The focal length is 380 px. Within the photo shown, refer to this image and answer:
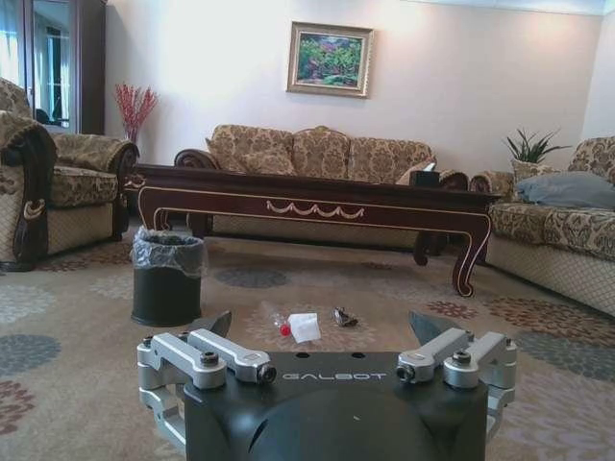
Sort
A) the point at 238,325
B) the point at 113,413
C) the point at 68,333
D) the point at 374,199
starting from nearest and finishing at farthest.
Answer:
the point at 113,413 → the point at 68,333 → the point at 238,325 → the point at 374,199

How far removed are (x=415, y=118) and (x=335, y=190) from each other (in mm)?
2378

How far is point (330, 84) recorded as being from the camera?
367.5 centimetres

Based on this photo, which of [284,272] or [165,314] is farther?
[284,272]

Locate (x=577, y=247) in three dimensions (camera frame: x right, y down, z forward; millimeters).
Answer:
(1252, 65, 1708)

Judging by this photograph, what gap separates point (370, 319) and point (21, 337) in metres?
1.10

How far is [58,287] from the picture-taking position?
1.47m

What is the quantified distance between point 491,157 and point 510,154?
191mm

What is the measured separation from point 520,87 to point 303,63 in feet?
7.04

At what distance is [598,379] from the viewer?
1.06m

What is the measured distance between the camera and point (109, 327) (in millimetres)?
1146

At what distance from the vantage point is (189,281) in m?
1.21

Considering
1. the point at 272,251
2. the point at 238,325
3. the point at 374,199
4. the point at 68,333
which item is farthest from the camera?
the point at 272,251

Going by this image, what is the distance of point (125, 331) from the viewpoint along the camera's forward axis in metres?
1.12

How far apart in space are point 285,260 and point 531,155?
2.64 metres

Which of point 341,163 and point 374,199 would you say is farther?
point 341,163

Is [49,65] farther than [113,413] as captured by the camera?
Yes

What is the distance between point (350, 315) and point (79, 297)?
1010mm

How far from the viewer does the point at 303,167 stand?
11.371ft

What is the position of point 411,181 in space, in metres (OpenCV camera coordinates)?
(0.563, -0.266, 1.955)

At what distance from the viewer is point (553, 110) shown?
3701mm

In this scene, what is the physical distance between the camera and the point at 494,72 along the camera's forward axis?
12.004ft

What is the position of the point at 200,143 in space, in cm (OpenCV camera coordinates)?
(-101.8, -88.7, 372.3)
